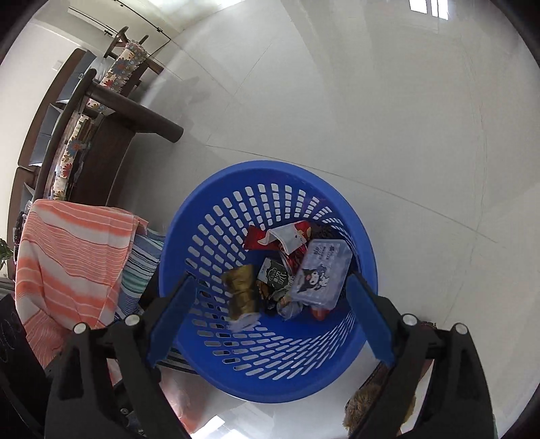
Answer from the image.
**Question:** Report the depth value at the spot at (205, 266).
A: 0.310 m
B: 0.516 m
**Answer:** A

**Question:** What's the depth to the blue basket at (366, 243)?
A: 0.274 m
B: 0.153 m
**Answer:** B

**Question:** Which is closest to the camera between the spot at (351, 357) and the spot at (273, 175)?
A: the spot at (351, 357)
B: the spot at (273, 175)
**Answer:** A

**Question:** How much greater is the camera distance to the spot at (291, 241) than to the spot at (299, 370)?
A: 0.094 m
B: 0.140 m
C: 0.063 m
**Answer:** B

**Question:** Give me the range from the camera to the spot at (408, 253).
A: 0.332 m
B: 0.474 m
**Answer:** A

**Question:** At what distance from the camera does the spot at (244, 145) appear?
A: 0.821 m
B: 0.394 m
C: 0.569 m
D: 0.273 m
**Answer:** C

